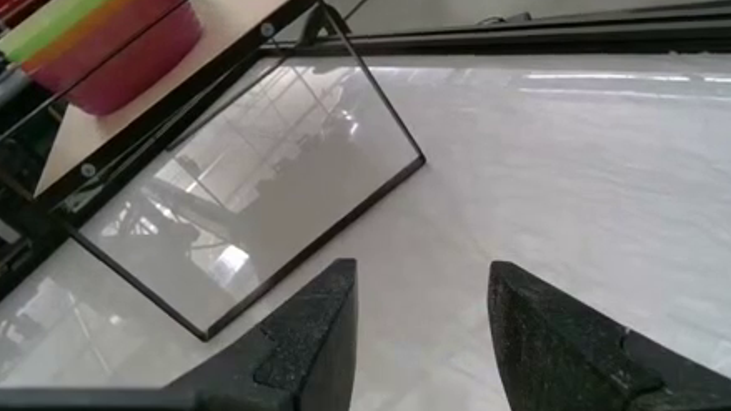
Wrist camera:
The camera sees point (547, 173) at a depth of 14.0 inches.
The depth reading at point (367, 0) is 123.8 inches.
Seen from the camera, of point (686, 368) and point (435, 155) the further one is point (435, 155).
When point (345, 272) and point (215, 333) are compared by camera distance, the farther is point (215, 333).
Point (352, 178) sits 18.5 inches from the camera.
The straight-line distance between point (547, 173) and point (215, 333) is 10.8 inches.
